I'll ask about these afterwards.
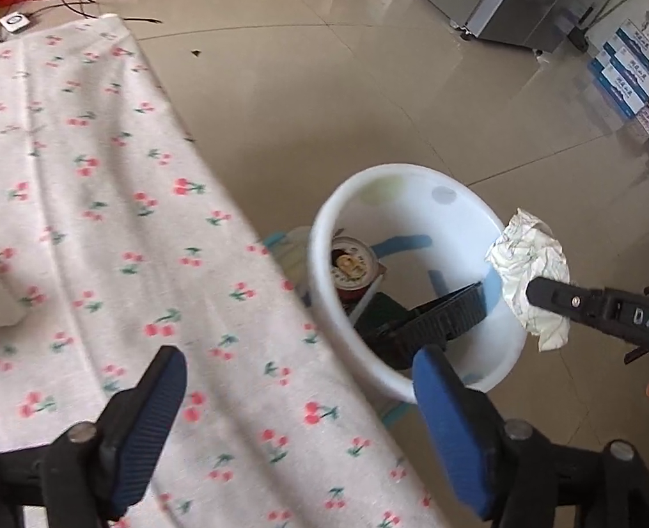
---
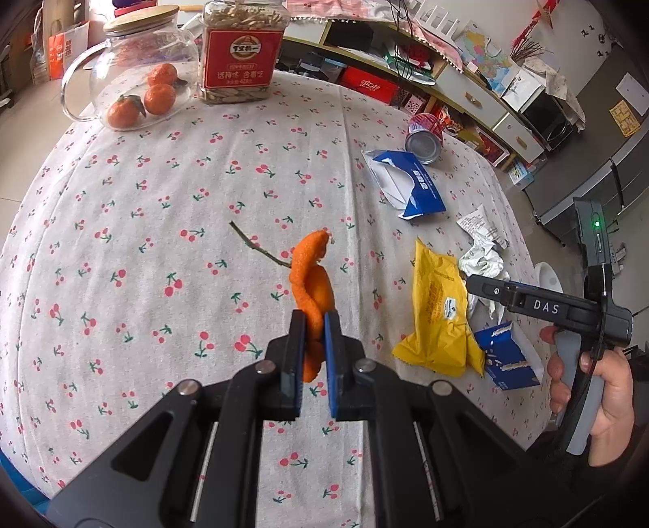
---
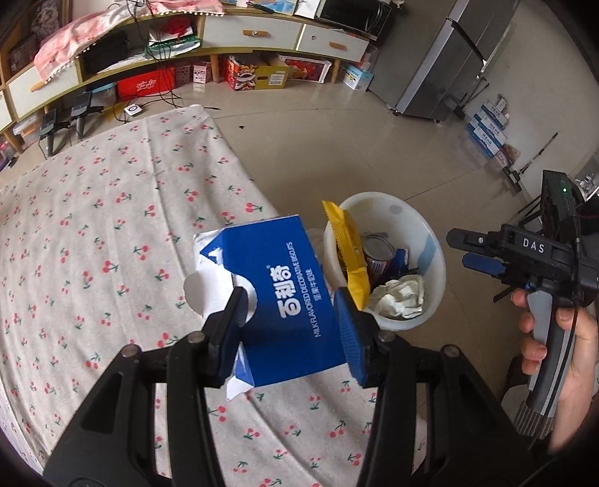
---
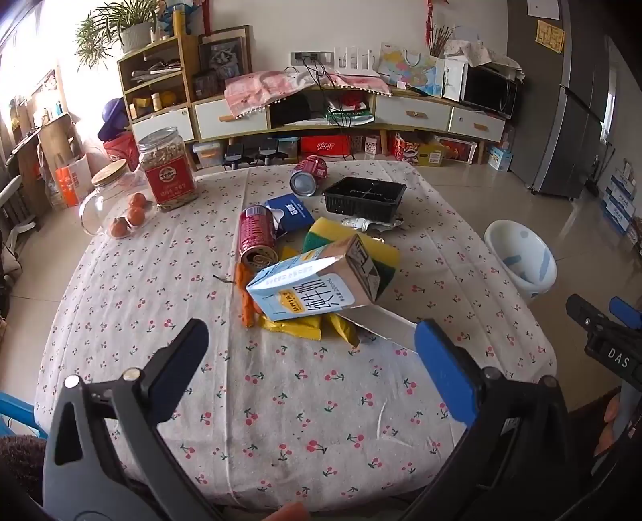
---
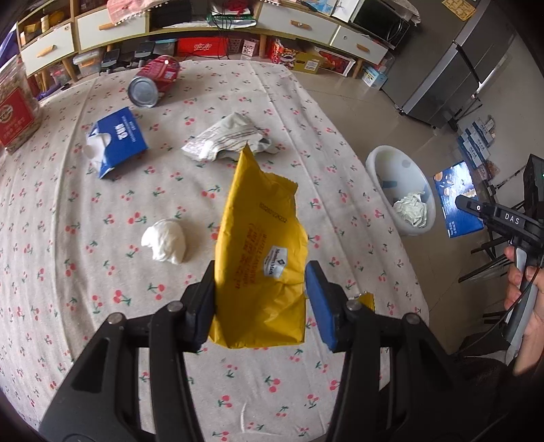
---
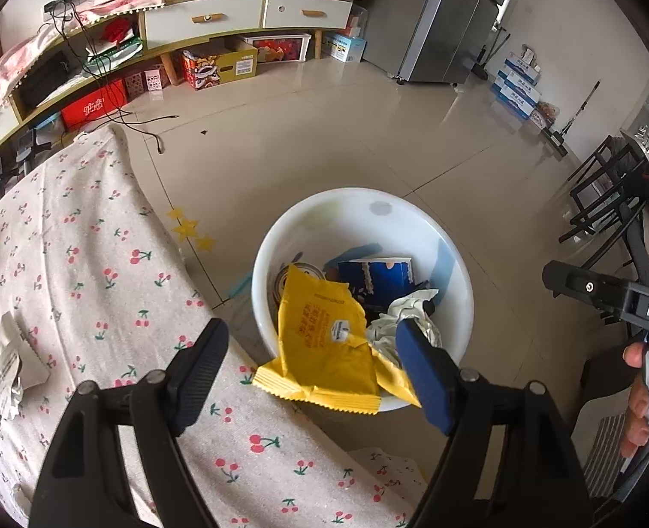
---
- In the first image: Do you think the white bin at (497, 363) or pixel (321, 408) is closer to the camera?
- pixel (321, 408)
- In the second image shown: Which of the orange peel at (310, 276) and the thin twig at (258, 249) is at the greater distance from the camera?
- the thin twig
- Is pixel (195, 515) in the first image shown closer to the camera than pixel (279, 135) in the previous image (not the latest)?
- yes
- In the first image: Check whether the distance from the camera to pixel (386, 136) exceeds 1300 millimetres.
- no
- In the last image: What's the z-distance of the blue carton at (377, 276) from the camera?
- 281 millimetres
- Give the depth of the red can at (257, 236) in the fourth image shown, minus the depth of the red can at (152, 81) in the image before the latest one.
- 103 millimetres
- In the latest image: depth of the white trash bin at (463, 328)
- 200 millimetres
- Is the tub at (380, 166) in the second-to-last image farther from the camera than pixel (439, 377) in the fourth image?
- yes
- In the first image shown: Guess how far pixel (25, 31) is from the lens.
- 597 millimetres
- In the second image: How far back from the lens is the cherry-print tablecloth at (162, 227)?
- 166 millimetres
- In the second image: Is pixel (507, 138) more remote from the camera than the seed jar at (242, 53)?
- yes
